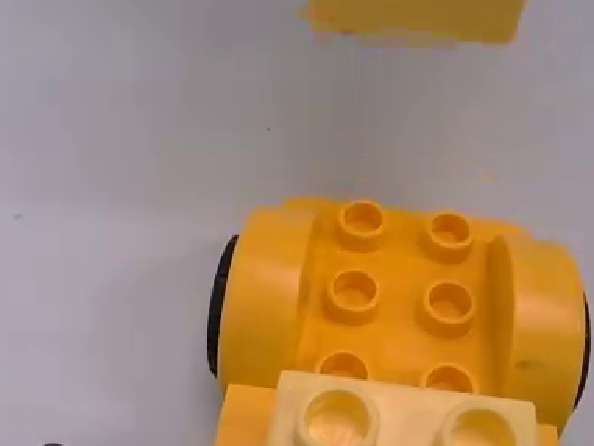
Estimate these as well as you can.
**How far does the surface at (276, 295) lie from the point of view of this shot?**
About 9 cm.

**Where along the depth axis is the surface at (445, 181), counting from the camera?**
The depth is 15 cm.

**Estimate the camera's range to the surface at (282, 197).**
I'd say 15 cm.

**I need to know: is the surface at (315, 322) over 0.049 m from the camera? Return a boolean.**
true

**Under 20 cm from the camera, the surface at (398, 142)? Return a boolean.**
true

